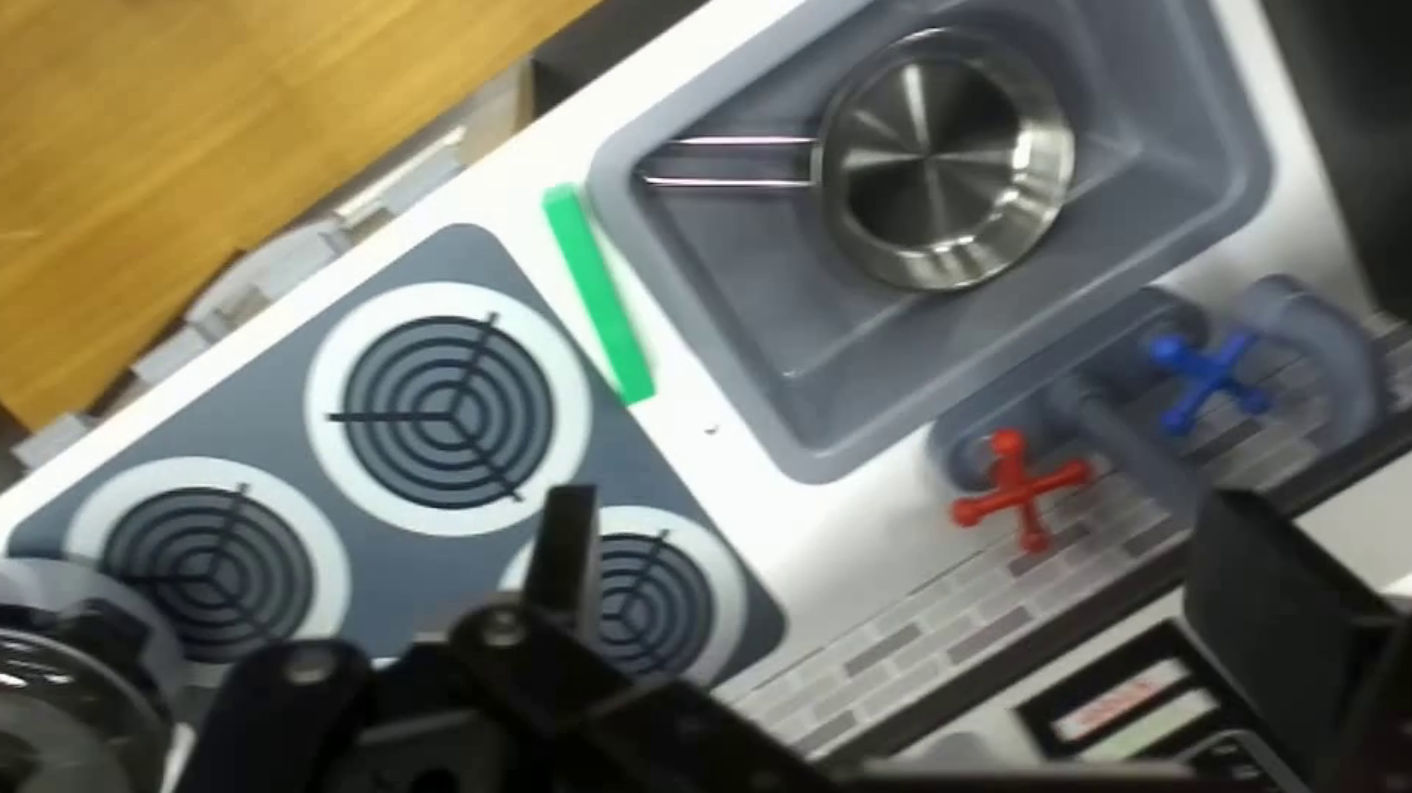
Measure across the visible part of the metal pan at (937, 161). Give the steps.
Real size ≈ 9.7 cm
Opposite edges: (831, 97), (916, 288)
Size in the image = √((916 − 831)² + (288 − 97)²) = 209 px
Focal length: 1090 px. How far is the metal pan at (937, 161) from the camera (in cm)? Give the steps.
Depth = focal length × real size ÷ size in the image = 1090 × 9.7 ÷ 209 = 50.6 cm
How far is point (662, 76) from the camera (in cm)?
44.4
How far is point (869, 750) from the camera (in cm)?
31.3
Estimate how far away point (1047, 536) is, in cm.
45.7
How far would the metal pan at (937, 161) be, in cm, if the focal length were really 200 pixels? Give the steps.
Depth = focal length × real size ÷ size in the image = 200 × 9.7 ÷ 209 = 9.3 cm
